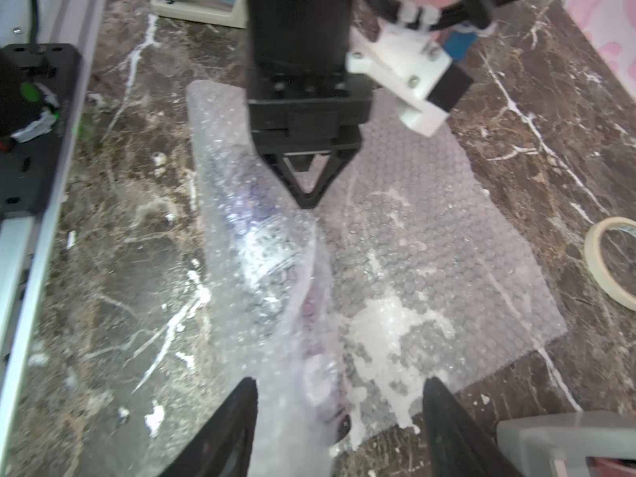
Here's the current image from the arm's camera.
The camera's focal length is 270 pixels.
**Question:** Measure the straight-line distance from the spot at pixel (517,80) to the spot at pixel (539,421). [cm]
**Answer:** 38.6 centimeters

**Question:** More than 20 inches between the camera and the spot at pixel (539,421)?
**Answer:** Nope

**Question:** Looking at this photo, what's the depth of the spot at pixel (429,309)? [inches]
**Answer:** 9.1 inches

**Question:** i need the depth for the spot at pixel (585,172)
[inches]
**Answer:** 11.6 inches

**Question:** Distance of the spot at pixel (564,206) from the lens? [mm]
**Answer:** 276 millimeters

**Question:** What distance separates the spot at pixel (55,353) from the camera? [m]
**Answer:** 0.213 meters

